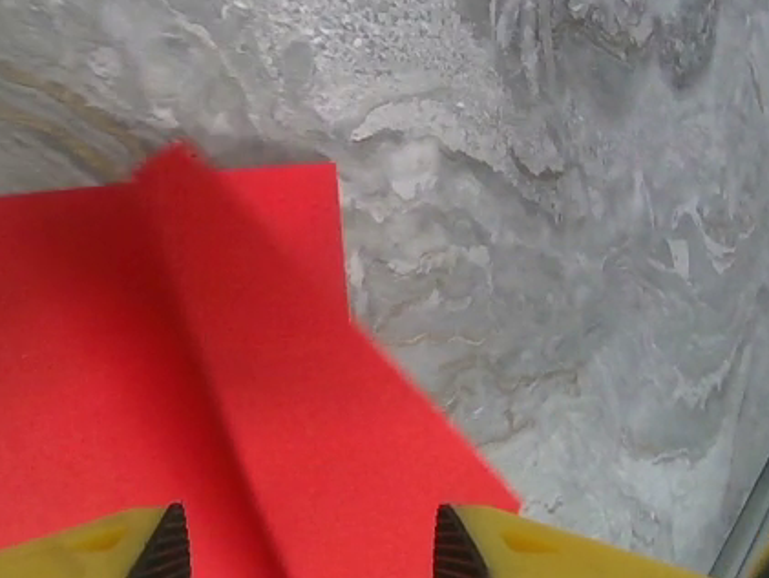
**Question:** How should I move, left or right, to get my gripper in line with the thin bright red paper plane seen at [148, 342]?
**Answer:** left

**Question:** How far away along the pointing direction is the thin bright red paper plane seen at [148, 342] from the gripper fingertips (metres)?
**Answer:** 0.050 metres

